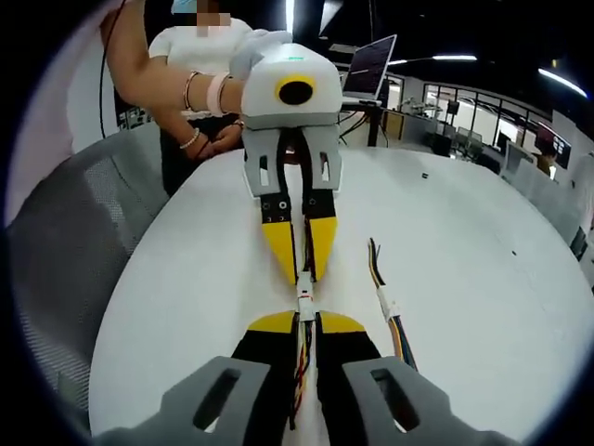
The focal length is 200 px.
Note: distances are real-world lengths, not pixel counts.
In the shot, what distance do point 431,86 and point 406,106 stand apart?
138.7 cm

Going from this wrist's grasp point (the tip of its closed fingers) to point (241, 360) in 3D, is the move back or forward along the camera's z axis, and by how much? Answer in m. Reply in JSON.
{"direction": "back", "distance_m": 0.072}

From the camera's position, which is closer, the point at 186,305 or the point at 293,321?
the point at 293,321

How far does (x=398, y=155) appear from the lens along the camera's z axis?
0.515 metres

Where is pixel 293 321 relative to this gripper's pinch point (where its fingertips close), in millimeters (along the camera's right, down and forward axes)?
(-16, -3, -29)

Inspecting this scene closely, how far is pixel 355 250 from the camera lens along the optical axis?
8.12 inches

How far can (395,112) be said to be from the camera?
3.984m

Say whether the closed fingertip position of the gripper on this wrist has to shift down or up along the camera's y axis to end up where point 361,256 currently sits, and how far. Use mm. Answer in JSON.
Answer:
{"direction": "up", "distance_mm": 22}

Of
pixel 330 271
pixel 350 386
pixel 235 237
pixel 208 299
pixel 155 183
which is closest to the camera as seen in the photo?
pixel 350 386

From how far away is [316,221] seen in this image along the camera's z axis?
0.482ft

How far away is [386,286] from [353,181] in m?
0.231

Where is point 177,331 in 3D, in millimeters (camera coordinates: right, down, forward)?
(-107, 91, 124)

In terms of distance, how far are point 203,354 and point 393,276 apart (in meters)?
0.185

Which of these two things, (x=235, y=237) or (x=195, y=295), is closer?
(x=195, y=295)

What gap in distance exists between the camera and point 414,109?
4.107 meters

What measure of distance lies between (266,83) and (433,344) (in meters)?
0.227

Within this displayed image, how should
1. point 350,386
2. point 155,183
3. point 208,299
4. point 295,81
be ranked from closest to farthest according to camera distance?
1. point 350,386
2. point 295,81
3. point 208,299
4. point 155,183

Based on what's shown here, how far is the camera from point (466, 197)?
0.327 metres

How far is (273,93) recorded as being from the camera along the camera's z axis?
0.098 m

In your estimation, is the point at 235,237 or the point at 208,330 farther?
the point at 235,237

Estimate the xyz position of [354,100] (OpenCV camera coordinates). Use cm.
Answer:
(14.3, -34.5, 45.2)

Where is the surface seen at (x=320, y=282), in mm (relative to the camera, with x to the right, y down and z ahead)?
(16, 53, 173)

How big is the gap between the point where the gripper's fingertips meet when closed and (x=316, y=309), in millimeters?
28

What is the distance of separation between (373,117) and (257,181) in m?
0.675

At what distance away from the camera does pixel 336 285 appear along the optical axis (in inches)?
6.73

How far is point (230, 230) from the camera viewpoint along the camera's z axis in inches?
9.11

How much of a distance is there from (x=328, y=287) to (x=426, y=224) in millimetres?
183
